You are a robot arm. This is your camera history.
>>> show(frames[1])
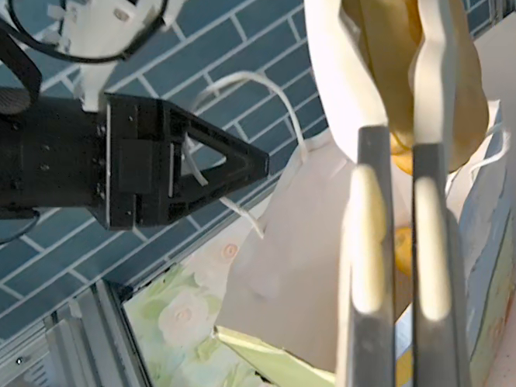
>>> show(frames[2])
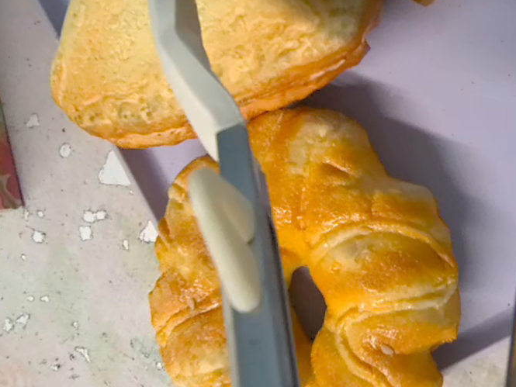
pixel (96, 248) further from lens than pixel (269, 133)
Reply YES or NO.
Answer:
YES
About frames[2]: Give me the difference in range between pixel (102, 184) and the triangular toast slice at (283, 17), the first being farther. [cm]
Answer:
11 cm
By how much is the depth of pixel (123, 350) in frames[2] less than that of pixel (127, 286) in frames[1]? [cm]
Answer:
53 cm
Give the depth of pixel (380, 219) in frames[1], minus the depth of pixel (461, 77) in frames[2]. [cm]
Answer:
-12 cm
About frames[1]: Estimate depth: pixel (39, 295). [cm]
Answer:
79 cm
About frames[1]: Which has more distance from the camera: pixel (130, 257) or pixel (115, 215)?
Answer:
pixel (130, 257)
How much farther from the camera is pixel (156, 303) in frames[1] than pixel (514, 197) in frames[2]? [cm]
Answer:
54 cm
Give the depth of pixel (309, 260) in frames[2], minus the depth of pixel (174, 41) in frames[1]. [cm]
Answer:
-45 cm
